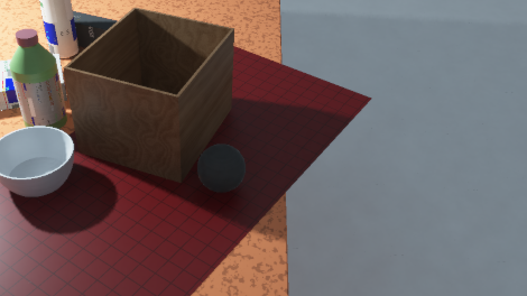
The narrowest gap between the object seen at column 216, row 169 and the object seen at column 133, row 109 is 21 millimeters.
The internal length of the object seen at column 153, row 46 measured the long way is 188 millimeters.
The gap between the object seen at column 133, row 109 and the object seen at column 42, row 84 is 58 millimeters.
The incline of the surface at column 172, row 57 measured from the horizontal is 90 degrees.
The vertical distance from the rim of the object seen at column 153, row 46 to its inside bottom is 143 millimeters.
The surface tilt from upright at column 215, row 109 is 0 degrees.
